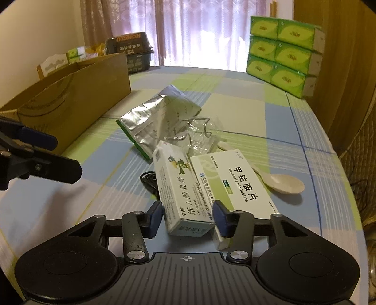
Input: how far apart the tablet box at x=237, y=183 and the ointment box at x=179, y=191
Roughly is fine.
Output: 83 millimetres
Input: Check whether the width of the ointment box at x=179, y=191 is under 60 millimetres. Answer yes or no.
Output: yes
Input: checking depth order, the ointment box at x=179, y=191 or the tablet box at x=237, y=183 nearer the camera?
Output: the ointment box
